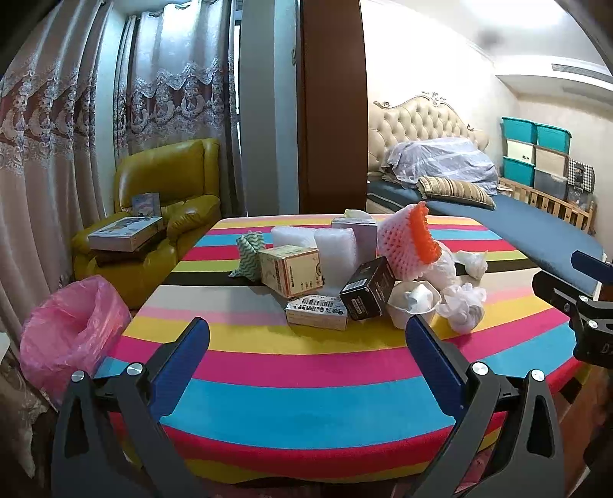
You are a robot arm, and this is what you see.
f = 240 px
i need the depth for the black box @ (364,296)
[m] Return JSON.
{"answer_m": 0.243}

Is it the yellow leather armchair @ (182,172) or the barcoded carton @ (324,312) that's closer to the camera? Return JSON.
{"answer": "barcoded carton"}

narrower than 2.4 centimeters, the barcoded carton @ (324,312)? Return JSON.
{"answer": false}

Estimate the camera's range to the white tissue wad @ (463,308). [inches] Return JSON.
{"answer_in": 8.7}

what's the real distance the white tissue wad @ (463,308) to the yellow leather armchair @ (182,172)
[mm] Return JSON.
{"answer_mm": 1627}

